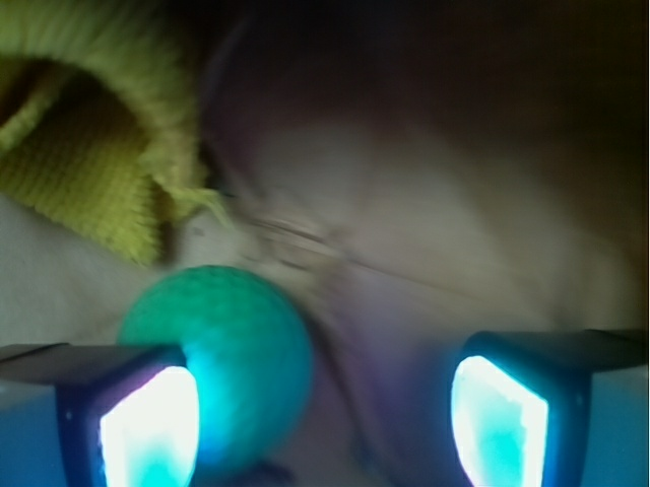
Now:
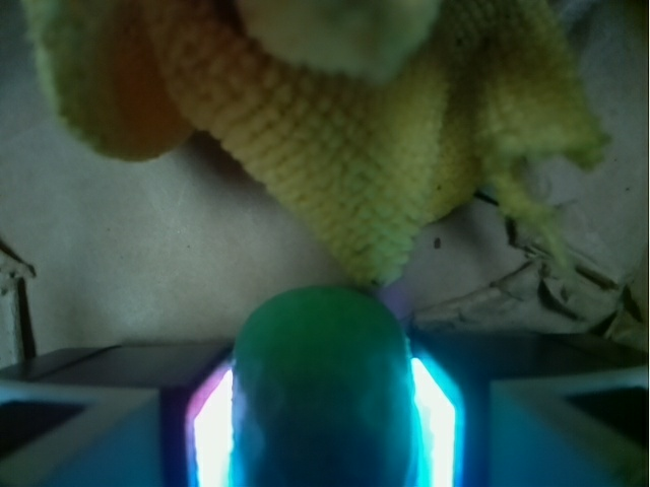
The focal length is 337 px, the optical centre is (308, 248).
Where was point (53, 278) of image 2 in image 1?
out of view
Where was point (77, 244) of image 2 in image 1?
out of view
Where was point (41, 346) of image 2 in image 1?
out of view
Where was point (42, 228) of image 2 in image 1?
out of view
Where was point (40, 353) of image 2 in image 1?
out of view
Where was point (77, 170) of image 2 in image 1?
out of view
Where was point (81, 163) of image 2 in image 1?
out of view
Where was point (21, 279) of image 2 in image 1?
out of view
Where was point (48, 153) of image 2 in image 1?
out of view
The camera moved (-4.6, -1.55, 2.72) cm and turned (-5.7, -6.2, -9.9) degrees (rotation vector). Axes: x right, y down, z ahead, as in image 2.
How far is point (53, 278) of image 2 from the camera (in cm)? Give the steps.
Match in image 1: out of view, so can't triangulate
Estimated depth ≈ 6.3 cm
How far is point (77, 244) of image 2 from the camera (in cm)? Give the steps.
Match in image 1: out of view, so can't triangulate
Estimated depth ≈ 6.3 cm
